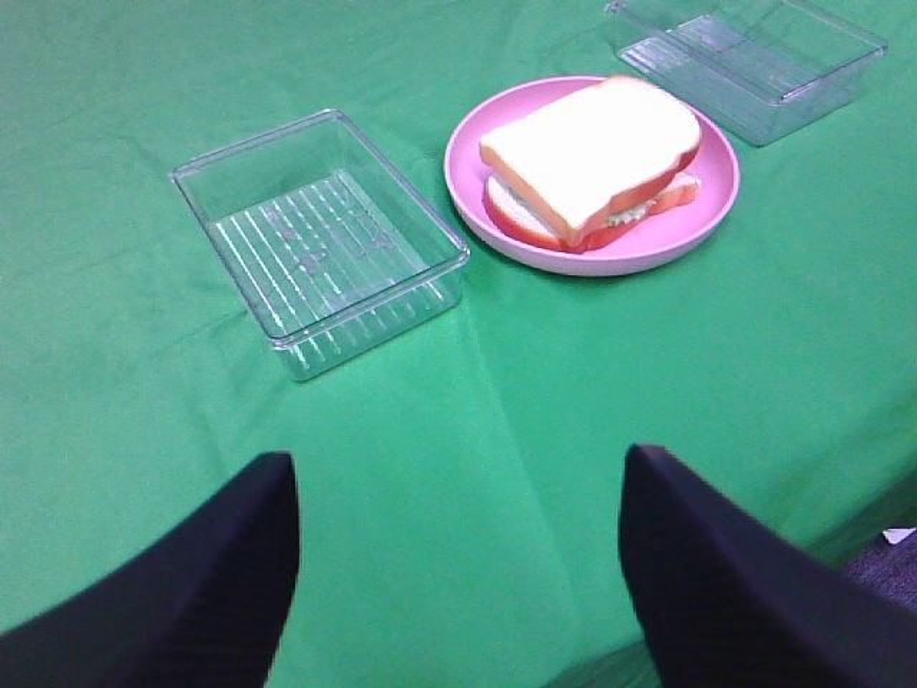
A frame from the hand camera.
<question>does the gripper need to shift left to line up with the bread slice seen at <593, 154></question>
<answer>No.</answer>
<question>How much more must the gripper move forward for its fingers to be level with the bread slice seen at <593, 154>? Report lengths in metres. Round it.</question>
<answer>Approx. 0.40 metres.</answer>
